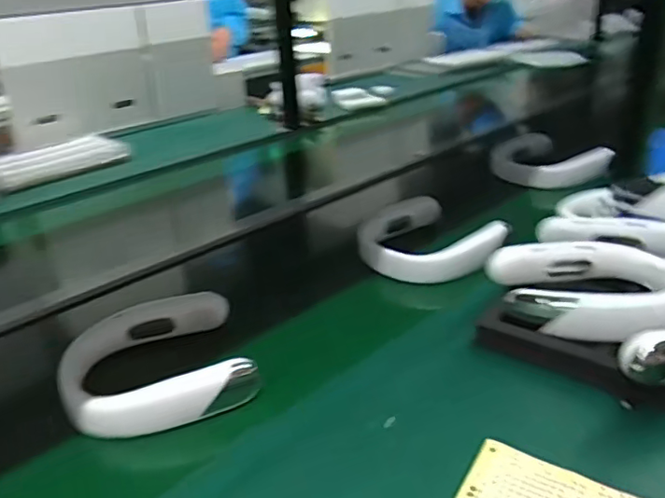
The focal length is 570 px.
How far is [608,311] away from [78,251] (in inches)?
57.68

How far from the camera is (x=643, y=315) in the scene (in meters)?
0.75

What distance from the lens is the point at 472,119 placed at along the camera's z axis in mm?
2671

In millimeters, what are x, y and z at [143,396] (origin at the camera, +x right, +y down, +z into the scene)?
(-189, 148, 557)

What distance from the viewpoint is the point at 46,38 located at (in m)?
1.49

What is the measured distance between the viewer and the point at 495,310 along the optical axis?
673 millimetres

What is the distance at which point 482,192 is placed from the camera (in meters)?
1.34

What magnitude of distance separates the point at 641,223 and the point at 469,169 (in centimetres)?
65.6

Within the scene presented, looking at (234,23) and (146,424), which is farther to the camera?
(234,23)

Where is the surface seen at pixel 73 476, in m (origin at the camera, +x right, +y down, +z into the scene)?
(-0.239, 0.210, 0.508)

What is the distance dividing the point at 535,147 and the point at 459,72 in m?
1.04

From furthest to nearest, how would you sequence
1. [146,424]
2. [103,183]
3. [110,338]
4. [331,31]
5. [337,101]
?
[331,31] → [337,101] → [103,183] → [110,338] → [146,424]

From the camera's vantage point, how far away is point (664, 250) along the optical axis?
717mm

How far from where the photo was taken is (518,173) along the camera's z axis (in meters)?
1.17

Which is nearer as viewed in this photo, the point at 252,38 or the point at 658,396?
the point at 658,396

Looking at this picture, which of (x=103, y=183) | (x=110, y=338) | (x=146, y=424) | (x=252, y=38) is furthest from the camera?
(x=252, y=38)

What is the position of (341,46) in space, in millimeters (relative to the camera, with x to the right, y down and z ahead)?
(31, -760, 2139)

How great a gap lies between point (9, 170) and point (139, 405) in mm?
955

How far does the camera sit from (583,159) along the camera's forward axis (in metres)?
1.19

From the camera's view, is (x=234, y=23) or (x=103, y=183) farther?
(x=234, y=23)

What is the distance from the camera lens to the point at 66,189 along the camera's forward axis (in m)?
1.33

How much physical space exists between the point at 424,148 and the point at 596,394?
222.9 centimetres

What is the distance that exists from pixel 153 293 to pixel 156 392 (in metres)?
1.40
